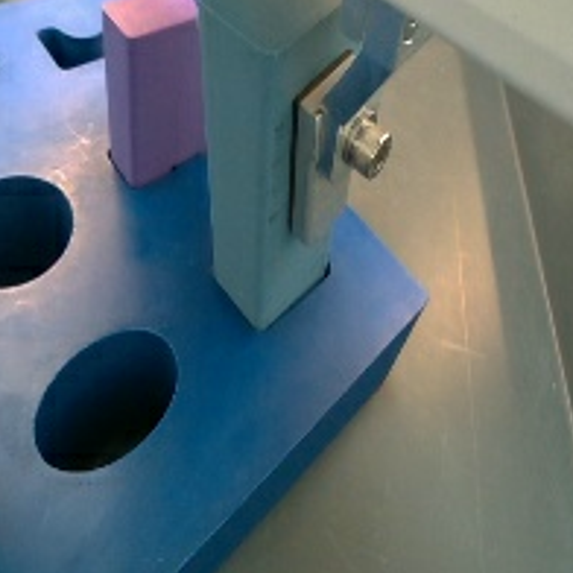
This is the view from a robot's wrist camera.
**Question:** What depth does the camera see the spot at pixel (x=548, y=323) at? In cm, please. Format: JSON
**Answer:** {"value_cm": 27.2}

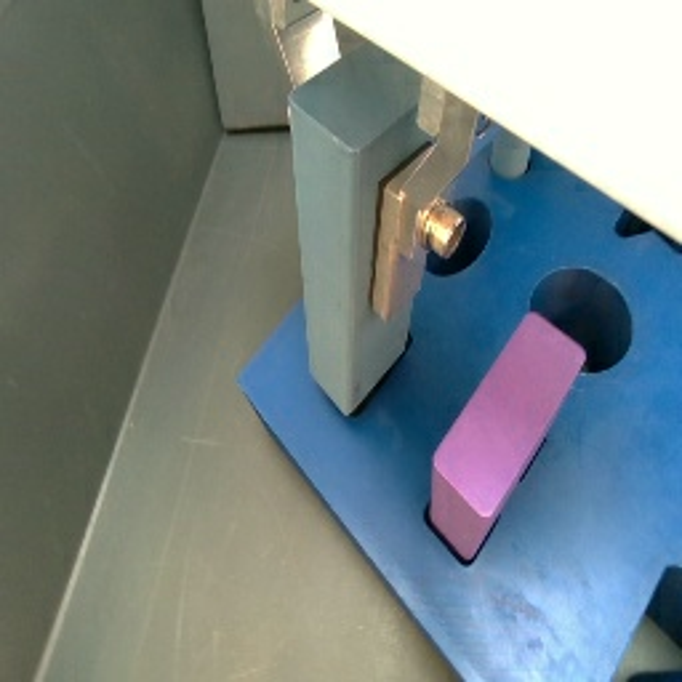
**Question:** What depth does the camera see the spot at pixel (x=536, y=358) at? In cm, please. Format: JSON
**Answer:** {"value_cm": 13.2}

